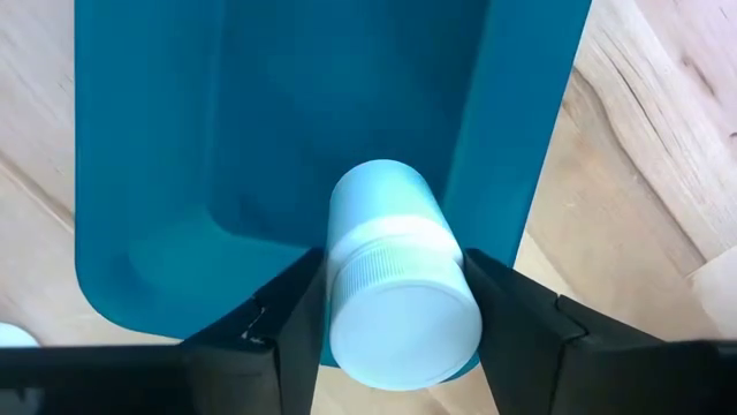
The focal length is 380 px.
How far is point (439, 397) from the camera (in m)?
0.197
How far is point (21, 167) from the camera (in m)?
0.174
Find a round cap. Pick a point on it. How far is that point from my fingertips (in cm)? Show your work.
Where the fingertips would meet: at (402, 269), depth ≈ 10.9 cm
Round cap: at (405, 322), depth ≈ 8.4 cm
Ahead = object depth - fingertip depth = 8.4 - 10.9 = -2.5 cm
Right of the fingertips ≈ -0.2 cm
Down from the fingertips ≈ 0.8 cm
Straight-line distance = √(ahead² + right² + down²) = √((-2.5)² + (-0.2)² + 0.8²) = 2.6 cm
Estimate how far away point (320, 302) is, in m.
0.088
